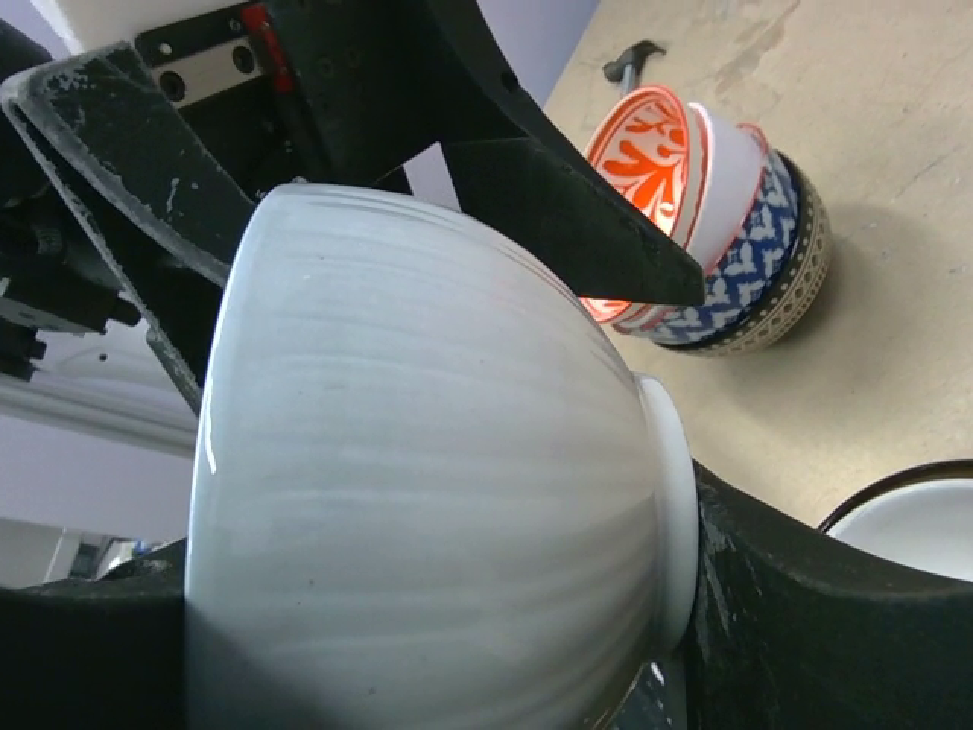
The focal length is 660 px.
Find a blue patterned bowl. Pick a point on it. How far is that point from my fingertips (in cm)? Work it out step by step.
Where the fingertips would meet: pixel (509, 443), depth: about 15.0 cm
Blue patterned bowl: pixel (757, 257), depth: about 28.3 cm
Ahead = object depth - fingertip depth = 28.3 - 15.0 = 13.3 cm
Right of the fingertips: about 10.5 cm
Down from the fingertips: about -6.6 cm
Total distance = sqrt(ahead^2 + right^2 + down^2) = sqrt(13.3^2 + 10.5^2 + (-6.6)^2) = 18.2 cm
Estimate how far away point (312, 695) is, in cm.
6.5
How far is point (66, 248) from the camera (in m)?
0.22
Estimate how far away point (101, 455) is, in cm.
77.0
